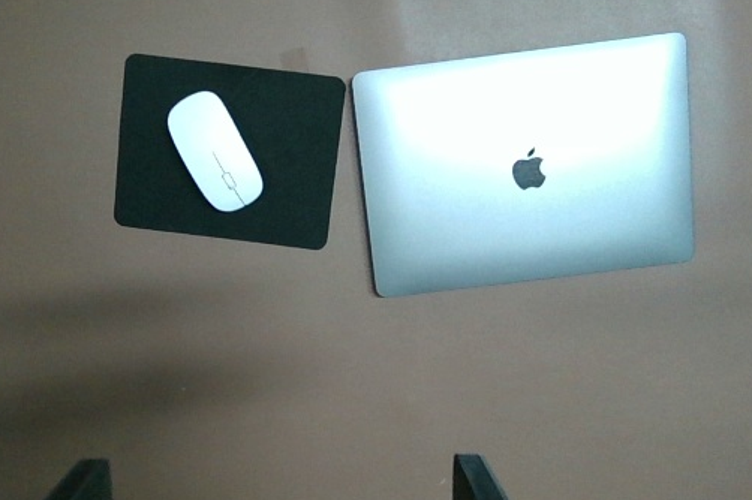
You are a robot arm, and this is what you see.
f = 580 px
Based on the photo, the length of the laptop is estimated at 30 centimetres.
The laptop measures 21 centimetres across.
